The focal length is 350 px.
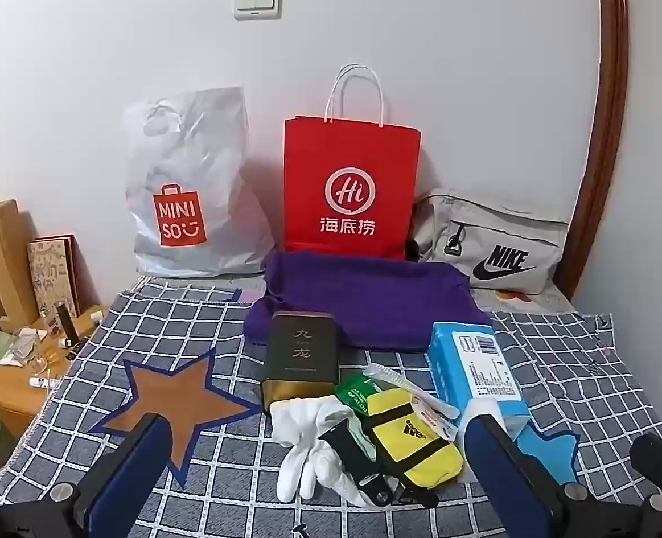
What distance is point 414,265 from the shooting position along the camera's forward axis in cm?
63.8

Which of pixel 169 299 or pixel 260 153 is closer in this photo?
pixel 169 299

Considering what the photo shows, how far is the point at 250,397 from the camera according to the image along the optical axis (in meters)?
0.373

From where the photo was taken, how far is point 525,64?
0.586 metres

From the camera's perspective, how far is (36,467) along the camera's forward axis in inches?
8.89

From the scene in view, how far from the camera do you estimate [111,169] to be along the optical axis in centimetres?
65.2

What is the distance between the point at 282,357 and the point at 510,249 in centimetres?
50.1

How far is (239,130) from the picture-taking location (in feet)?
1.617

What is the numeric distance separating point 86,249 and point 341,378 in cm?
73.1

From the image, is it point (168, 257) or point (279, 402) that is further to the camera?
point (168, 257)

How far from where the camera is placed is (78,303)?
2.460 ft

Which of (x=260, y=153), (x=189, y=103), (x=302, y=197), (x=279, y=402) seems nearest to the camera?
(x=279, y=402)

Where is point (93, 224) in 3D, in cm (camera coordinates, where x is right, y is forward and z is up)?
(-56.9, 70.4, 12.9)

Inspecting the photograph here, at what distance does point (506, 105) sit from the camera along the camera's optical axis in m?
0.634

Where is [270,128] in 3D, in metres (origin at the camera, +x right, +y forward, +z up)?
(-0.117, 0.649, 0.282)

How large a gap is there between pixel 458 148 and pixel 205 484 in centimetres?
73.2

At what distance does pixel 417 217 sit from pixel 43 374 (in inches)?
34.07

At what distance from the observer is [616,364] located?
1.548 ft

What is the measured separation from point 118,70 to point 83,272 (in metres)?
0.520

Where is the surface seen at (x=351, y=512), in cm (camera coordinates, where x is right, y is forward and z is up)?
(2.1, 26.3, -22.0)

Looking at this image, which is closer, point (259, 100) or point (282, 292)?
point (282, 292)

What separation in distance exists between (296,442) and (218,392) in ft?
0.456

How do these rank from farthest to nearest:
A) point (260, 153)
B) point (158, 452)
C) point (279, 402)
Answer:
point (260, 153) → point (279, 402) → point (158, 452)
